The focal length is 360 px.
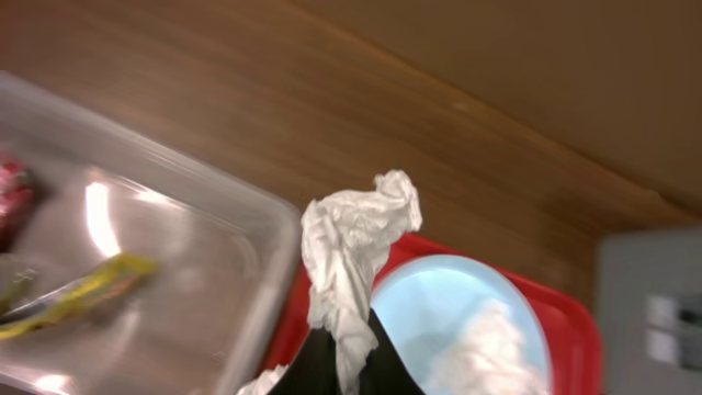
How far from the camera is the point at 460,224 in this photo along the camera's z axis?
361mm

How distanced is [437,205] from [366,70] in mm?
165

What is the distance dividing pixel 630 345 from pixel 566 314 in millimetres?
55

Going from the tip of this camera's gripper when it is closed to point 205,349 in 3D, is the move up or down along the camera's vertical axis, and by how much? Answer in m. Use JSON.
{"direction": "down", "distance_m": 0.085}

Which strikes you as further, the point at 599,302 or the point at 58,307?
the point at 599,302

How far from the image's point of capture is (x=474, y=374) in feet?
1.038

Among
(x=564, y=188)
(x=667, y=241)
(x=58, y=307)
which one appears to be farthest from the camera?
(x=564, y=188)

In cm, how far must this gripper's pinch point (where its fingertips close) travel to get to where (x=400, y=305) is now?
22.9

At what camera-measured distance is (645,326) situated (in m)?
0.319

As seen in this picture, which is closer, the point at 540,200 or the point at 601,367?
the point at 601,367

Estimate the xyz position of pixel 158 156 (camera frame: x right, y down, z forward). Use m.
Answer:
(-0.170, -0.037, 0.313)

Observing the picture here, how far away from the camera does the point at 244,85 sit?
13.84 inches

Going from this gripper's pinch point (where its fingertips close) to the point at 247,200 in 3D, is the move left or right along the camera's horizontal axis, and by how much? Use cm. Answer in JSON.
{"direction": "left", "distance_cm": 6.5}

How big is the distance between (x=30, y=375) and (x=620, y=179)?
599mm

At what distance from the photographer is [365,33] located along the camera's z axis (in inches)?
15.17

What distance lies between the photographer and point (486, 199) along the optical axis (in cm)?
37.7

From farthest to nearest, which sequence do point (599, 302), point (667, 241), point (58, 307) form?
point (599, 302), point (667, 241), point (58, 307)

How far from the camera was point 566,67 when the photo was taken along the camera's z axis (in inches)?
13.37

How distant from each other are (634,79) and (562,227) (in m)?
0.158

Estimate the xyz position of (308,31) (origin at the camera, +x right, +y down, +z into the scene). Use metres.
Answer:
(-0.046, -0.182, 0.385)

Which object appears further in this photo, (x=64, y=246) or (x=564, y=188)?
(x=564, y=188)

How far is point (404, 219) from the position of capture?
0.456 ft

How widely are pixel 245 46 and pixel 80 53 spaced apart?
0.147 m

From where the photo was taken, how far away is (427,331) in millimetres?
317

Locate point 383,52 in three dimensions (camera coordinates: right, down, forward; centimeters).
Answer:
(3.6, -16.4, 39.8)

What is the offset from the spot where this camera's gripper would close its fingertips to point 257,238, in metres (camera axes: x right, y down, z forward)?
(-0.081, 0.001, 0.216)

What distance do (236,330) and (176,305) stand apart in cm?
5.2
